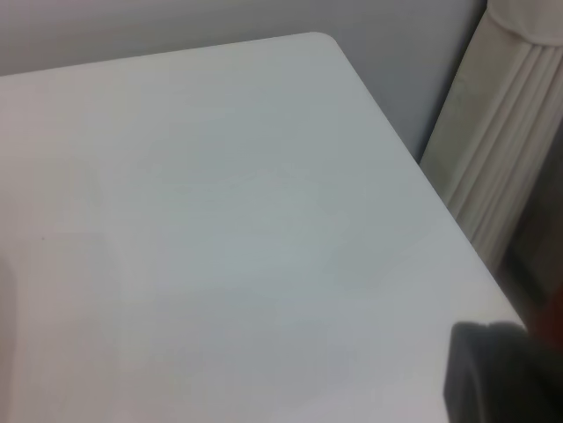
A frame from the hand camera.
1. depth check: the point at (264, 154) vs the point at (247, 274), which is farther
point at (264, 154)
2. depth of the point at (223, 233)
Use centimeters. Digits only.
50.8
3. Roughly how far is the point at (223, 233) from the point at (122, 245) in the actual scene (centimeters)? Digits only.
9.3
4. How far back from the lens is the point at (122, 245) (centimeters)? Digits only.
49.9
